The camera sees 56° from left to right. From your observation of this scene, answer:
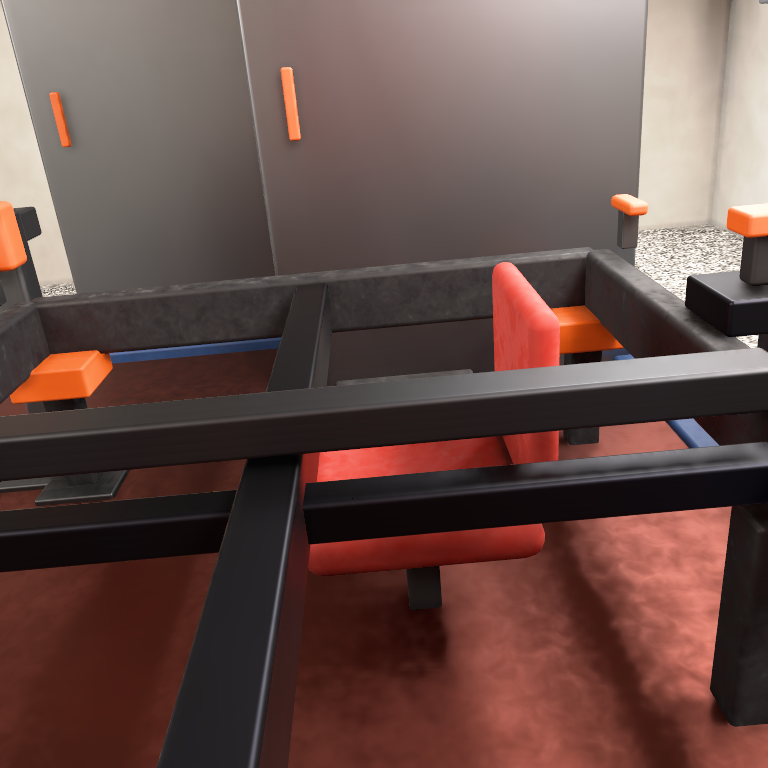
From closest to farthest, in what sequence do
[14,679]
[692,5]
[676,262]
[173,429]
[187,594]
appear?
1. [173,429]
2. [14,679]
3. [187,594]
4. [676,262]
5. [692,5]

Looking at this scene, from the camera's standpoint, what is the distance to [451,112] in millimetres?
2686

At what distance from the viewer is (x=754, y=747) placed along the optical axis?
4.426 ft

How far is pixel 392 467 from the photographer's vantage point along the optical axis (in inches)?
67.50

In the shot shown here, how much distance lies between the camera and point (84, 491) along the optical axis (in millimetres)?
2405

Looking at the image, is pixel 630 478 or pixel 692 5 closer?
pixel 630 478

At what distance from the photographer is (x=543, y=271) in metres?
2.270

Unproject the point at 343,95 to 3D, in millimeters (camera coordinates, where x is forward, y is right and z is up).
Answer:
(2651, -147, 1050)

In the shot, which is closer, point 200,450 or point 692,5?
point 200,450

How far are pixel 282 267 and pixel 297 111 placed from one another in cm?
58.7

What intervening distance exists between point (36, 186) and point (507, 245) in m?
4.531

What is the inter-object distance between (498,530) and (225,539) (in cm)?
63.3

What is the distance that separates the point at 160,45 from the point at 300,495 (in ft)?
9.876

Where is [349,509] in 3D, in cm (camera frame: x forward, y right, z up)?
(118.7, -5.6, -20.4)

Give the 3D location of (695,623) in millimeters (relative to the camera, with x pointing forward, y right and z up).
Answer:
(1650, 706, -542)

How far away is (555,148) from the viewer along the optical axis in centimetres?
274.8

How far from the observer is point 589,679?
1.529m

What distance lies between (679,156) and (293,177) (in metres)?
4.314

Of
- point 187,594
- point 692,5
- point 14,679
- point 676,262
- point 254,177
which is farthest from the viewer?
point 692,5

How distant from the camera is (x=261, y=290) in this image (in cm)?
226.4

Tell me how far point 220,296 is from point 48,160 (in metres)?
1.953

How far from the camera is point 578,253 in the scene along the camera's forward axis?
7.419ft

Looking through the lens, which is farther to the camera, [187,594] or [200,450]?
[187,594]
